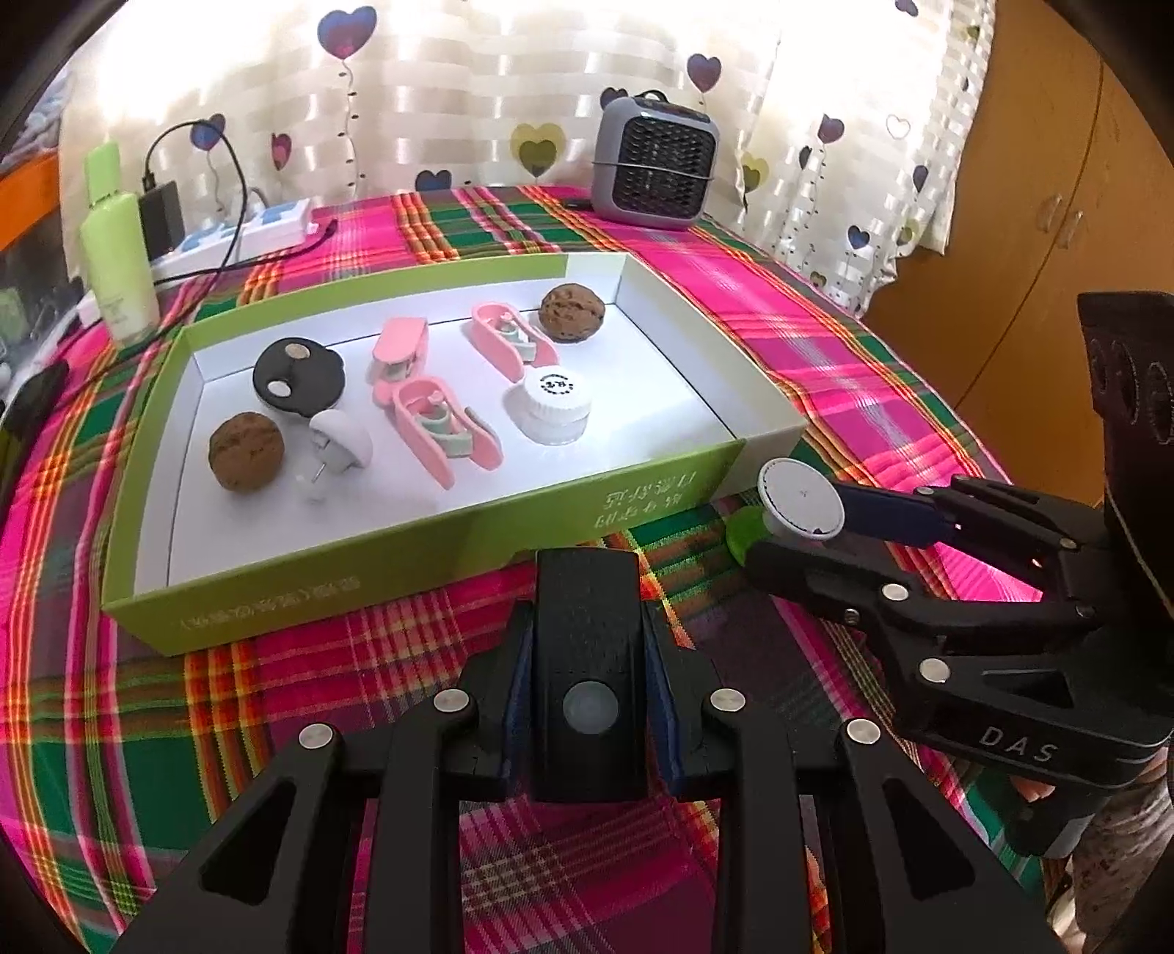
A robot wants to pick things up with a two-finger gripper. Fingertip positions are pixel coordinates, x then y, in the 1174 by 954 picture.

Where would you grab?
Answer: [[346, 409], [347, 528]]

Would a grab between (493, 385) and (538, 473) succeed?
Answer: No

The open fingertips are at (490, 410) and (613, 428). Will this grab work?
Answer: Yes

